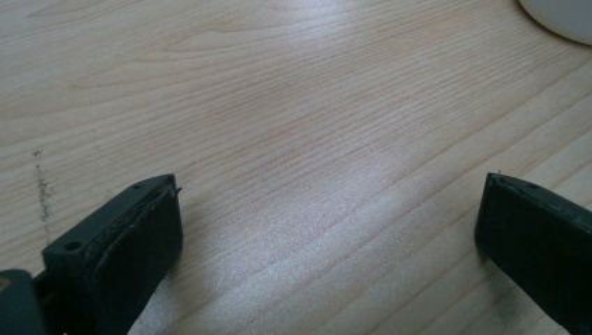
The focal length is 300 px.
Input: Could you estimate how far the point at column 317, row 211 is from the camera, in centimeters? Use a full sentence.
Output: Relative to the camera, the point at column 317, row 211 sits at a depth of 11cm.
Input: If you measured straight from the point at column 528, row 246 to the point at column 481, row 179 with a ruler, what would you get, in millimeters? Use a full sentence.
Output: distance from the point at column 528, row 246 to the point at column 481, row 179 is roughly 46mm
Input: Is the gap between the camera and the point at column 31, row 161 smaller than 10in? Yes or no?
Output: yes
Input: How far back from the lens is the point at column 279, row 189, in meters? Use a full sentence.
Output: The point at column 279, row 189 is at a depth of 0.11m.
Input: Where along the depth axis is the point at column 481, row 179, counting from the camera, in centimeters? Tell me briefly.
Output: The depth of the point at column 481, row 179 is 12cm.
